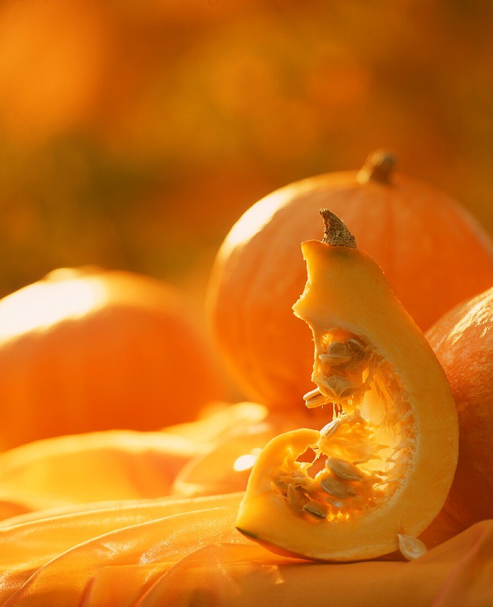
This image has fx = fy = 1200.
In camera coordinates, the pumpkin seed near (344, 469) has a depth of 61.3 centimetres.
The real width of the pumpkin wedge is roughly 9.6 centimetres.
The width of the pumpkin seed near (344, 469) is 0.9 centimetres.
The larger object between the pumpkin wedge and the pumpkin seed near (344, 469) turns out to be the pumpkin wedge.
